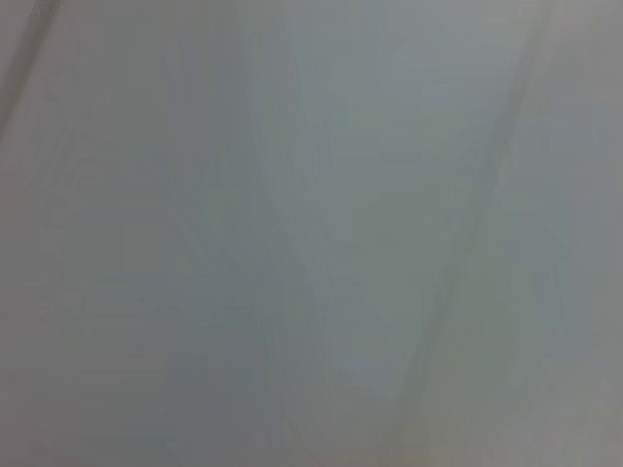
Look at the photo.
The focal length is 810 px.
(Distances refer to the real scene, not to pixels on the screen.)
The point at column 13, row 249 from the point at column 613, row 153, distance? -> ~57.0 cm
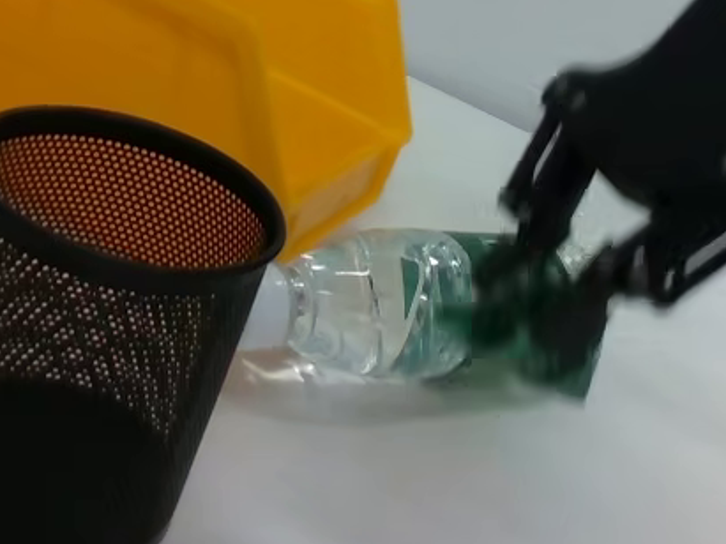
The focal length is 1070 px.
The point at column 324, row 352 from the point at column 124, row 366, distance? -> ~14.3 cm
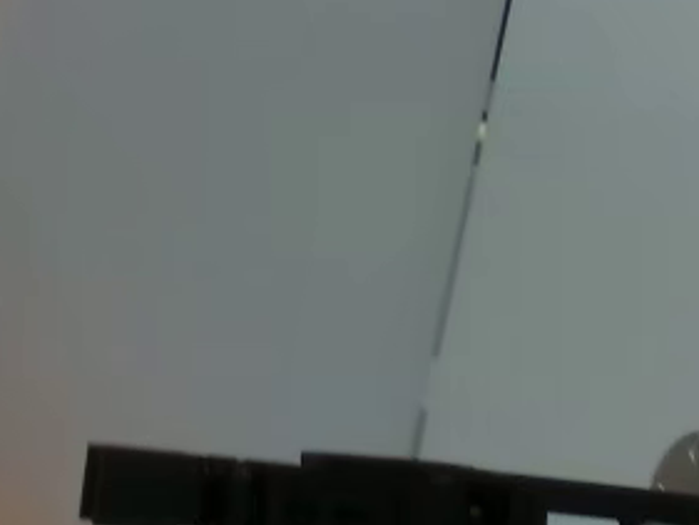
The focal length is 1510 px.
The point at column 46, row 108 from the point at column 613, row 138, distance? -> ~39.2 cm
